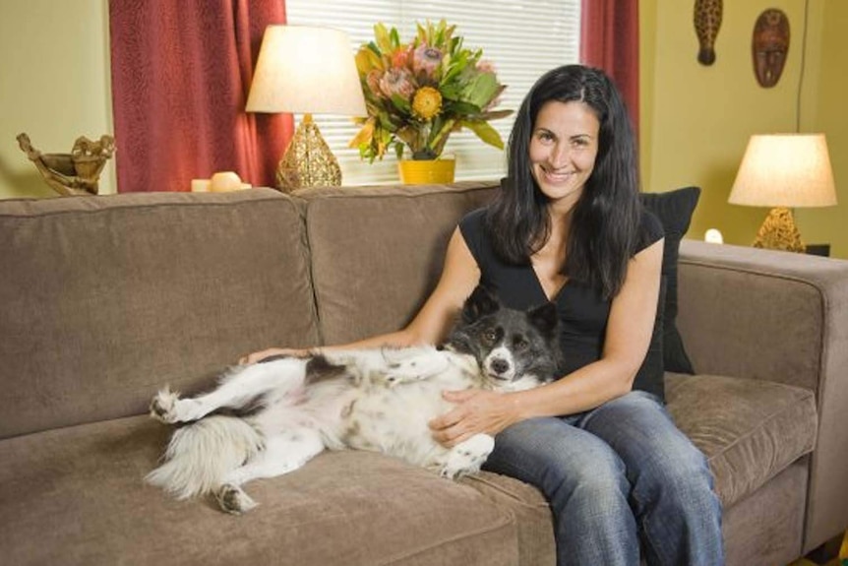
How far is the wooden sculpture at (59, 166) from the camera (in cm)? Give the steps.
Edge pixels: (17, 144), (115, 147)
Physical size ≈ 28.9 cm
Size in pixels = sqrt((115 - 17)^2 + (147 - 144)^2) = 98 px
Focal length ≈ 800 px
Distance = focal length * physical size / size in pixels = 800 * 28.9 / 98 = 235.9 cm
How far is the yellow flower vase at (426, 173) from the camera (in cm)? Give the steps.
Edge pixels: (398, 172), (455, 171)
Physical size ≈ 20.4 cm
Size in pixels = sqrt((455 - 398)^2 + (172 - 171)^2) = 57 px
Distance = focal length * physical size / size in pixels = 800 * 20.4 / 57 = 286.3 cm
